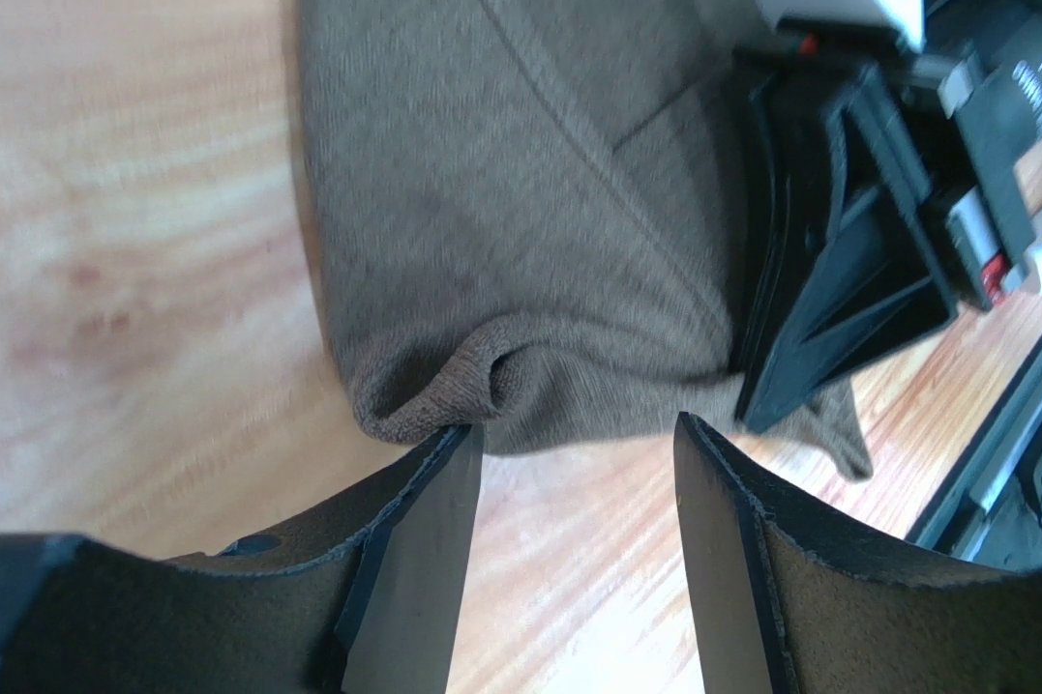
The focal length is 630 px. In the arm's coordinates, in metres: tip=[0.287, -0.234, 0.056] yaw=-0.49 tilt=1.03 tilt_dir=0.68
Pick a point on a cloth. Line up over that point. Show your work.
Cloth: pixel (521, 141)
Spot straight below the gripper: (506, 421)
Offset right in the image ≈ 0.007 m
Offset up in the image ≈ 0.085 m
Image right, in the arm's axes = (cos(yaw), sin(yaw)) = (cos(-0.49), sin(-0.49)) = (0.882, -0.471)
Image up, in the arm's axes = (-sin(yaw), cos(yaw)) = (0.471, 0.882)
Move = offset right × image right + offset up × image up = 0.007 × (0.882, -0.471) + 0.085 × (0.471, 0.882) = (0.046, 0.072) m
Goal = tip + move = (0.287, -0.234) + (0.046, 0.072) = (0.333, -0.162) m
Distance to move = √(0.046² + 0.072²) = 0.085 m
Already lined up (within 0.02 m)? 0.085 ≥ 0.02, so no
